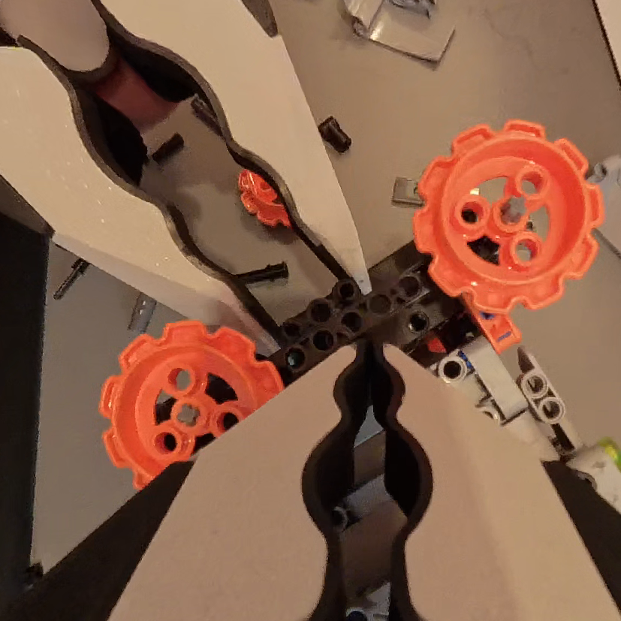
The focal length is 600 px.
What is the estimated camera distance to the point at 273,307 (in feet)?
0.901

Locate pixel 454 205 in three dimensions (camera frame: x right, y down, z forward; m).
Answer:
(0.033, -0.021, 0.134)

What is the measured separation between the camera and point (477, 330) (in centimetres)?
15.5

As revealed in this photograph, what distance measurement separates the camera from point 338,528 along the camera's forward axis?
147mm

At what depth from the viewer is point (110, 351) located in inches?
10.91

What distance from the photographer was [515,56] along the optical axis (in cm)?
30.2

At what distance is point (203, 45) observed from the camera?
154 millimetres

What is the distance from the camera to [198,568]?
0.074m

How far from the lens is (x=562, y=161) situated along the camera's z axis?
0.130 metres

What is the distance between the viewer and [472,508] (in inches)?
3.18
